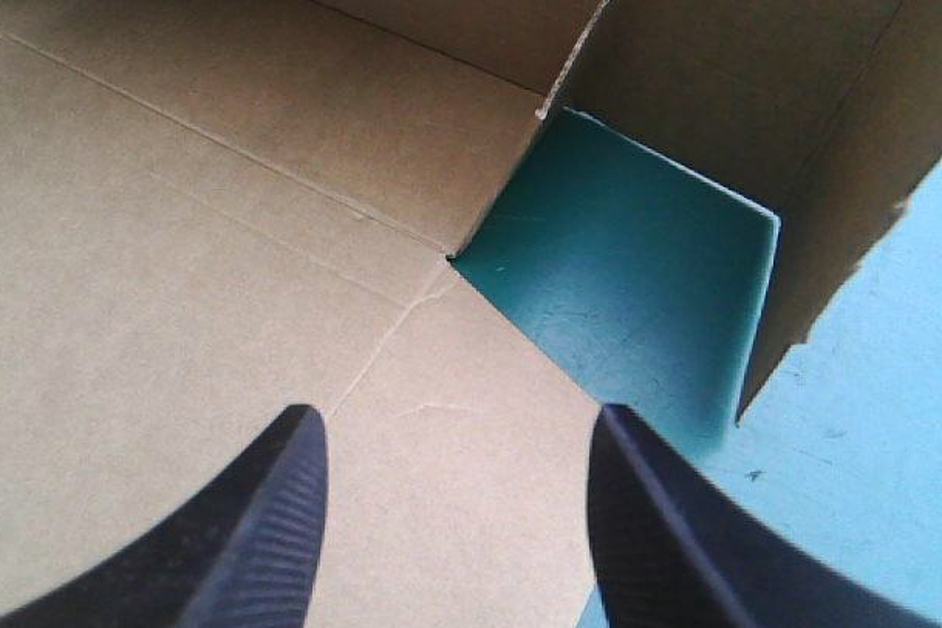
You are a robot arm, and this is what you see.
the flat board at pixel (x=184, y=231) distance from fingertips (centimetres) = 21.1
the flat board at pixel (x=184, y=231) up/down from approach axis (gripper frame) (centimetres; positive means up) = -2.3
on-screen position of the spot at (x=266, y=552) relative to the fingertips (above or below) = below
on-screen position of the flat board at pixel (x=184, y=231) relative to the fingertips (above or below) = above
